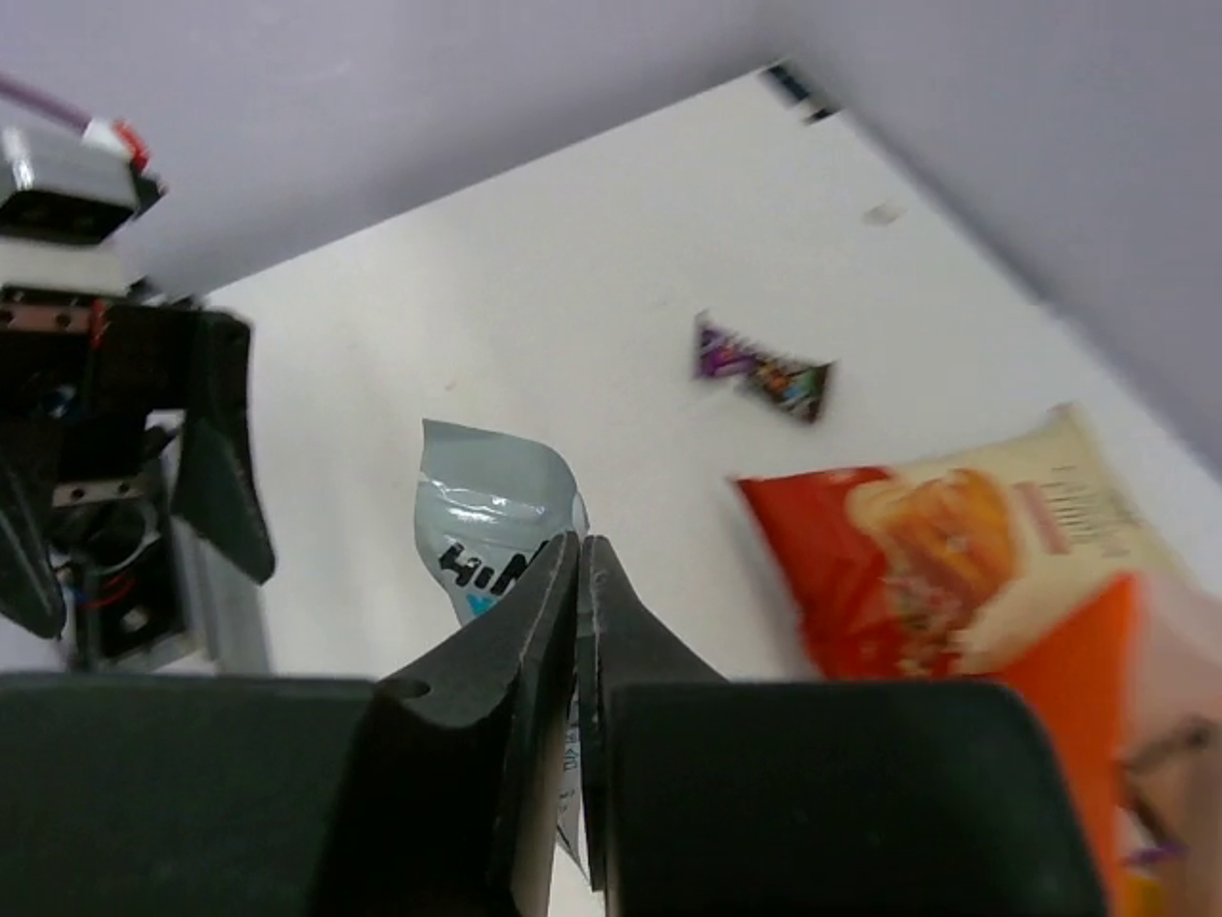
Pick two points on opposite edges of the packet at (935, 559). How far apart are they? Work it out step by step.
Real size ≈ 20.5 cm
Endpoints: (792, 592), (1135, 514)
Apparent size = √((1135 - 792)² + (592 - 514)²) = 352 px
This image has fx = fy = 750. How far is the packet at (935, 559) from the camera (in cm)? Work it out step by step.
Depth = focal length · real size / apparent size = 750 · 20.5 / 352 = 43.7 cm
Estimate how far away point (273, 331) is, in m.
0.743
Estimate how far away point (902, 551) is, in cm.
43.1
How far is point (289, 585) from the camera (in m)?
0.603
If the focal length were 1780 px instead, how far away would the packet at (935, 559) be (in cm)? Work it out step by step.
Depth = focal length · real size / apparent size = 1780 · 20.5 / 352 = 103.7 cm
